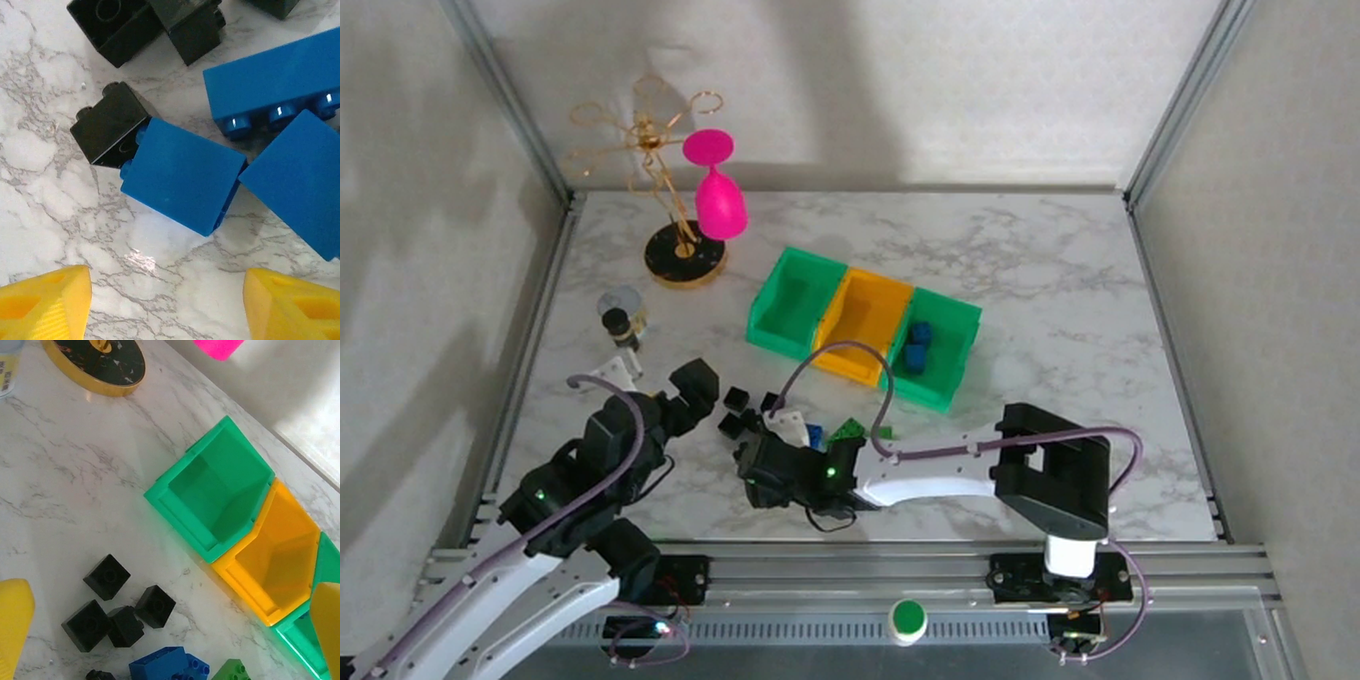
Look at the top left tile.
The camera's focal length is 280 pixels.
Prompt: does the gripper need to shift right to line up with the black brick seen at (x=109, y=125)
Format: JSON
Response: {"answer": false}

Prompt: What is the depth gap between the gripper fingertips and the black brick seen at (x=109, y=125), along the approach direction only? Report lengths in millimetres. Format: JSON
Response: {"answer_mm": 41}

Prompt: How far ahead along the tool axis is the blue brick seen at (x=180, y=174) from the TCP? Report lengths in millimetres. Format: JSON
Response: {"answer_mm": 23}

